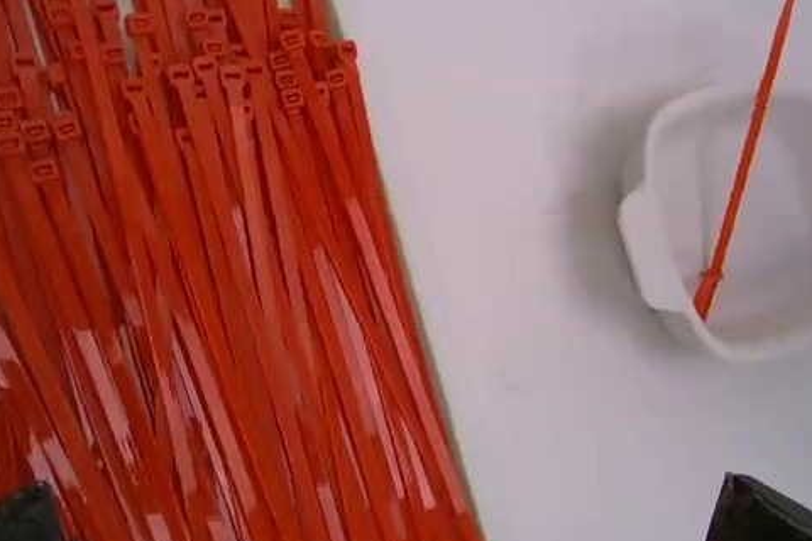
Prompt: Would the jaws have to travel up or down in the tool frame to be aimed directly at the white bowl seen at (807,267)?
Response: down

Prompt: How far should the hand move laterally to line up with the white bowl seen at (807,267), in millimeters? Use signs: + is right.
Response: 268

